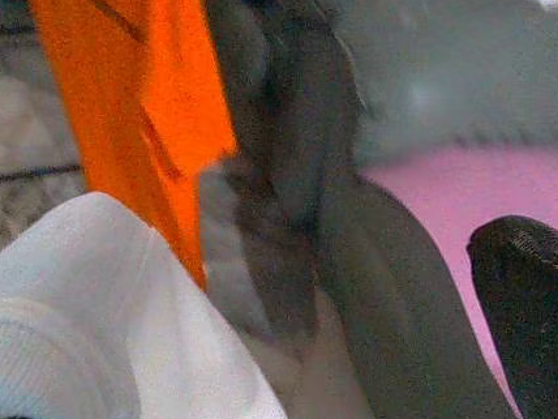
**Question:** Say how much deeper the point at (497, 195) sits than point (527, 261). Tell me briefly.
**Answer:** About 52.7 cm.

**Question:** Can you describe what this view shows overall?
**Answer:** It is a blurry close-up with a strip of bright orange material hanging near a dark grey, fabric-like shape in the middle. Something white fills the lower left corner, and a dark rounded tip pokes in at the right edge. Behind them are a pink area and a hazy grey surface.

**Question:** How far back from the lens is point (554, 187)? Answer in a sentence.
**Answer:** That's 64.1 cm.

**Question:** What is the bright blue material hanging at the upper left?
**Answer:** The hanging material at the upper left is bright orange, not blue, and looks like cloth.

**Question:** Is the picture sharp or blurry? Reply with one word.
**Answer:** Blurry

